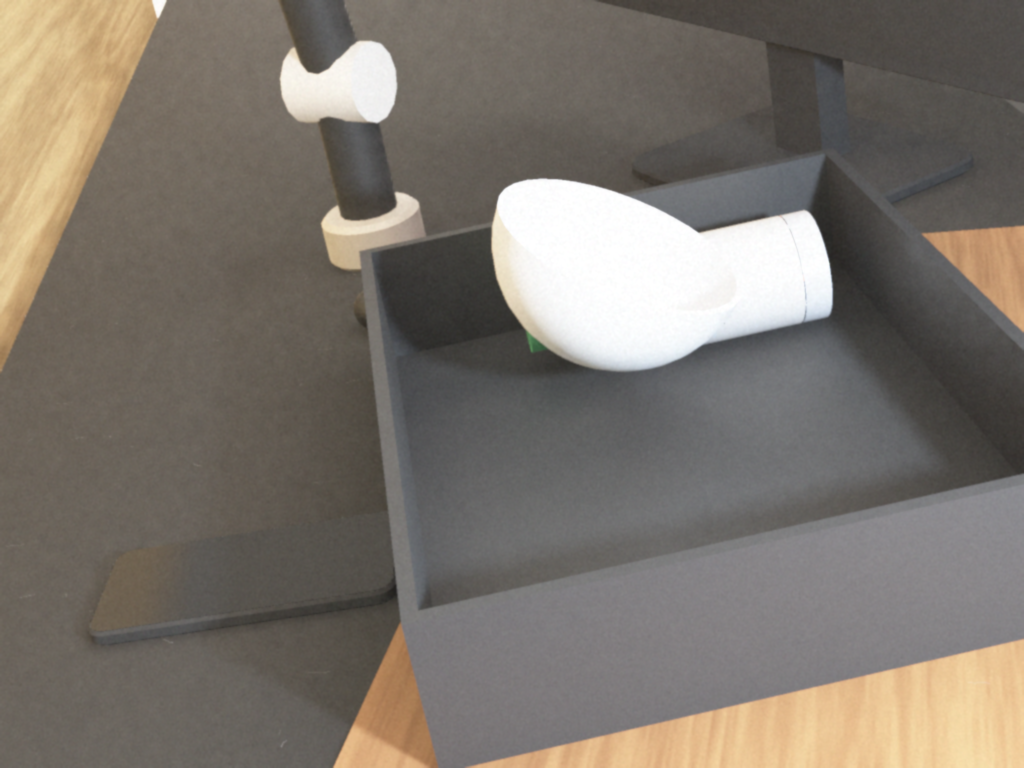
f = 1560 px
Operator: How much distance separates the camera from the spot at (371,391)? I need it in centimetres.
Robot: Its depth is about 95.6 centimeters.
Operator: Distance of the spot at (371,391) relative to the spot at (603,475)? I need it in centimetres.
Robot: Somewhere around 20.2 centimeters.
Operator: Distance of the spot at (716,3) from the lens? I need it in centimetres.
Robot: Its depth is about 115.8 centimeters.
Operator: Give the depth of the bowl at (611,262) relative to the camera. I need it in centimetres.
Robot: Maybe 88.3 centimeters.
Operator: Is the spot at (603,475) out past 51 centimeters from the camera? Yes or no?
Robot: yes
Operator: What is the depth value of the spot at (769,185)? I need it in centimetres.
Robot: It's roughly 96.5 centimeters from the lens.
